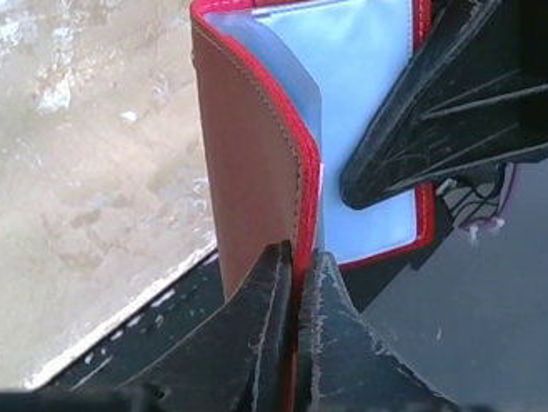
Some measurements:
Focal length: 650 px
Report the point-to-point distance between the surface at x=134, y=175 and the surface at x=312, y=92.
approx. 26.4 centimeters

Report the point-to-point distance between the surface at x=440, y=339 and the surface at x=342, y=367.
approx. 50.7 centimeters

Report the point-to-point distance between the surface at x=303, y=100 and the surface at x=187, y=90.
approx. 28.5 centimeters

